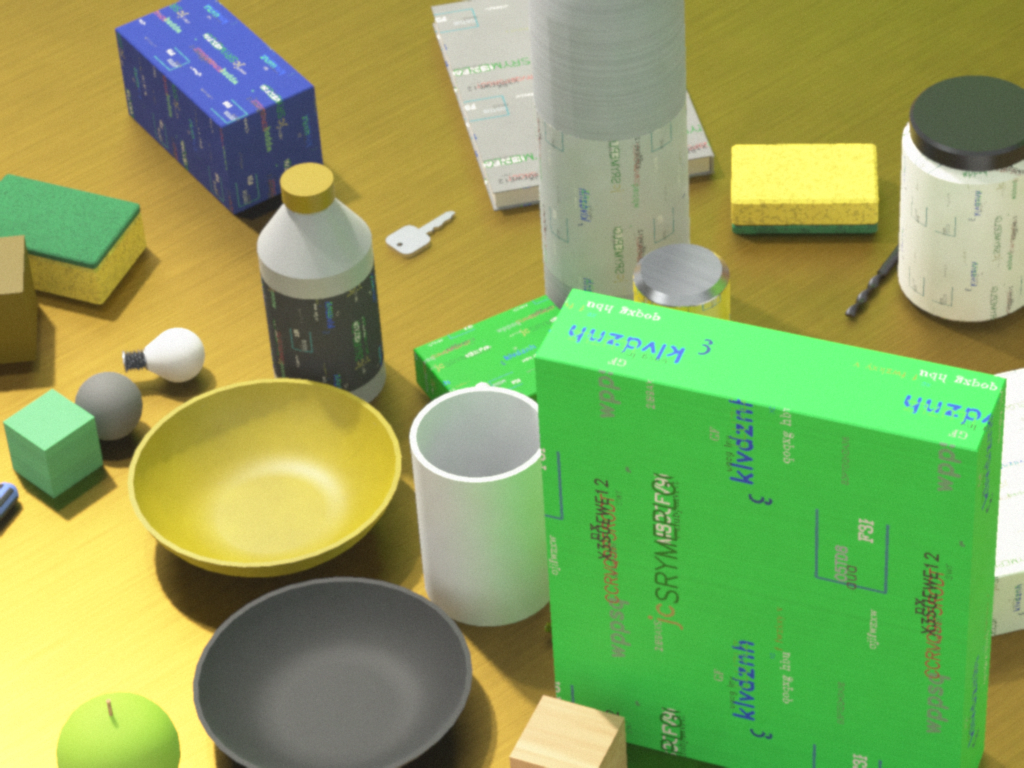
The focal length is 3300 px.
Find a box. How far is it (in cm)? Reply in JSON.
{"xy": [768, 539], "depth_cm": 159.9}
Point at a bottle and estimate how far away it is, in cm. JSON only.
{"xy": [321, 288], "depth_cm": 187.8}
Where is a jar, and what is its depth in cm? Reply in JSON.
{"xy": [964, 199], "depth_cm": 190.6}
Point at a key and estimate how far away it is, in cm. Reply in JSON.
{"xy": [415, 237], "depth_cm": 205.7}
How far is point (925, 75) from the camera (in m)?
2.160
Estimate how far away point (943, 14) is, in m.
2.209
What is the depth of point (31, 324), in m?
1.988
